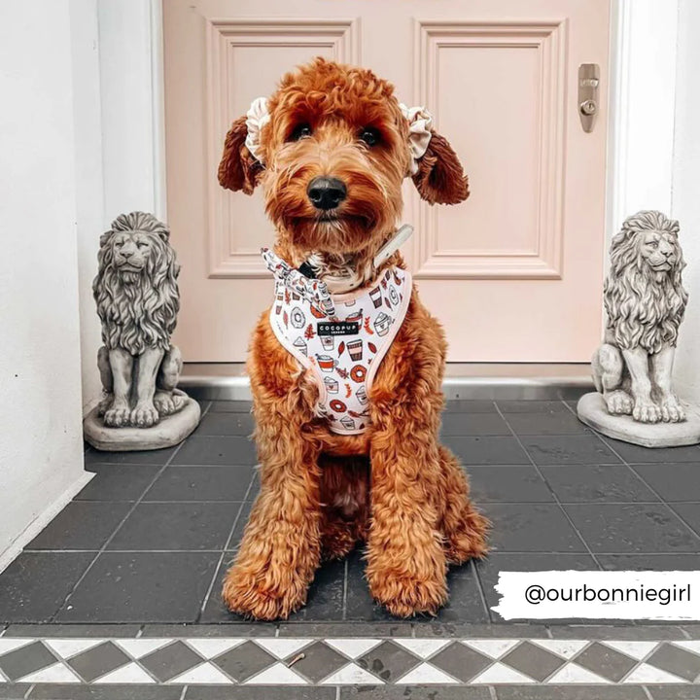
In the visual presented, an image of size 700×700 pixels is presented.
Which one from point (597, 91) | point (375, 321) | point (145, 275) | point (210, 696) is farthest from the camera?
point (597, 91)

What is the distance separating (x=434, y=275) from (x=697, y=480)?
1258 mm

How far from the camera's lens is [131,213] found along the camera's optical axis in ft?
8.75

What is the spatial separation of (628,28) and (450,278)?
1.07 m

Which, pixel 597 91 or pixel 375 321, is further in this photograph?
pixel 597 91

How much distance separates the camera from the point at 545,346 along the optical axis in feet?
10.6

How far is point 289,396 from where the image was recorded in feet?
5.21

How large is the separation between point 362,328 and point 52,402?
3.31 feet

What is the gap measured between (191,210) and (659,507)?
6.47 ft

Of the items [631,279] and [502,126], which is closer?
[631,279]

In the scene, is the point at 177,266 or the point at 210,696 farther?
the point at 177,266

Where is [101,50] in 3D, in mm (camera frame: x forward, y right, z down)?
(2955, -878, -1060)

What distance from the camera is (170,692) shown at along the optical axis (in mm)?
1342

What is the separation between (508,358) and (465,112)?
946mm

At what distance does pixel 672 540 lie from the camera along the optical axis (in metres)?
1.91

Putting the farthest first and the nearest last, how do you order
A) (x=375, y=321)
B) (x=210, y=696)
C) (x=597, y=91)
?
1. (x=597, y=91)
2. (x=375, y=321)
3. (x=210, y=696)

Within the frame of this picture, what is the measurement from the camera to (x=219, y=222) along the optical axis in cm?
317

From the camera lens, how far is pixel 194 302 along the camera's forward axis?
10.5 ft

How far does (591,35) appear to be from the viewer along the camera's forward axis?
306 centimetres

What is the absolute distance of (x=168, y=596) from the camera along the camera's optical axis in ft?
5.47

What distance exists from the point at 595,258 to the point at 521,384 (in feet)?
1.82

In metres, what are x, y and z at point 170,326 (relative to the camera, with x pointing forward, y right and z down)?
(2.68, -0.58, -0.08)

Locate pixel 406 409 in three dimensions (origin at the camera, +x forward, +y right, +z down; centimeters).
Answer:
(160, 11, 11)
